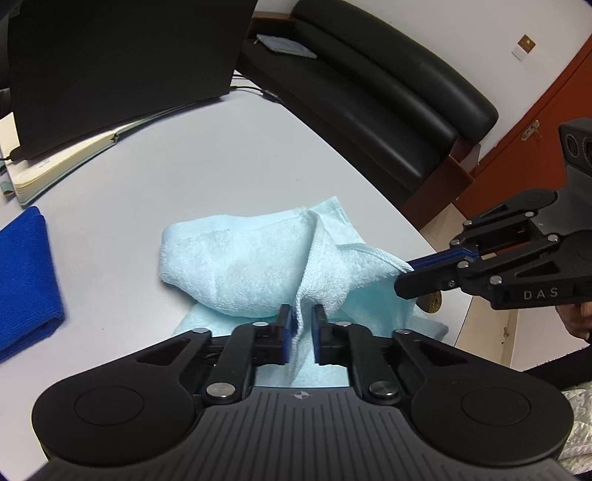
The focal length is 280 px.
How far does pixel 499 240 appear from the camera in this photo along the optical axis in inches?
6.41

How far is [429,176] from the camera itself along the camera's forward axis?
1.301 meters

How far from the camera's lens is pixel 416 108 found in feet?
4.828

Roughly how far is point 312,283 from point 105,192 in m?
0.240

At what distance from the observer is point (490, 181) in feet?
5.607

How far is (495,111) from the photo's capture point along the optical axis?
1.357 m

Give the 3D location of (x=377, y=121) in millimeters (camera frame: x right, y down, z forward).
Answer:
(419, -694, 1428)

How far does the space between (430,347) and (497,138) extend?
210.5 centimetres

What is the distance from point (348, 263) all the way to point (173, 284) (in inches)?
5.51

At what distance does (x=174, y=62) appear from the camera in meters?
0.257

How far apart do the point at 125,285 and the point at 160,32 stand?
0.266 metres

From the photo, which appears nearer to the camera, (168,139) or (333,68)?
(168,139)

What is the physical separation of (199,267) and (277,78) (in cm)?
160.6

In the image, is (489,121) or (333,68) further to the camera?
(333,68)

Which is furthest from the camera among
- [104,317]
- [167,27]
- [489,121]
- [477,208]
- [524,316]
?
[477,208]

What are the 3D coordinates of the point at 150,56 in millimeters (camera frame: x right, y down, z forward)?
(-172, -211, 223)

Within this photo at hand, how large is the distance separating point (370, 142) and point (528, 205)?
1315mm

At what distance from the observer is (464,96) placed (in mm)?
1354

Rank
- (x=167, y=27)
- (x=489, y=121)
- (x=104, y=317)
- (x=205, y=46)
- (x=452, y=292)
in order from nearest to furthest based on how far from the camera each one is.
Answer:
(x=104, y=317), (x=167, y=27), (x=205, y=46), (x=452, y=292), (x=489, y=121)

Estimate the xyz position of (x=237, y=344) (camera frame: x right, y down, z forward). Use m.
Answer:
(-0.023, 0.034, 0.089)

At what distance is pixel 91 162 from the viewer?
0.802ft

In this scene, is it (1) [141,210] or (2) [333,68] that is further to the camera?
(2) [333,68]

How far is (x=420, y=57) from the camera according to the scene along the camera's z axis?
1.388m
